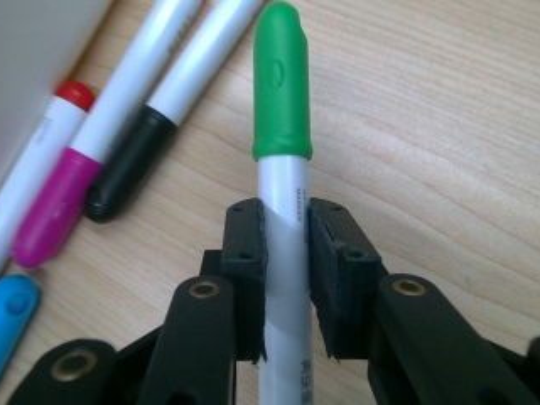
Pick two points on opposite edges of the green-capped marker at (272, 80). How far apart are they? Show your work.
Actual span ≈ 1.4 cm
Edges: (253, 80), (307, 80)
Span in pixels = 307 − 253 = 54 px
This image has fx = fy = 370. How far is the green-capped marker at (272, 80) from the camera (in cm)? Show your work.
Depth = focal length × actual span ÷ span in pixels = 370 × 1.4 ÷ 54 = 9.6 cm
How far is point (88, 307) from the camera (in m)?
0.141
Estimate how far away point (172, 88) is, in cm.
13.6
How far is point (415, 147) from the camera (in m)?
0.139
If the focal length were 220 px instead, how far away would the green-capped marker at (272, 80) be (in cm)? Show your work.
Depth = focal length × actual span ÷ span in pixels = 220 × 1.4 ÷ 54 = 5.7 cm
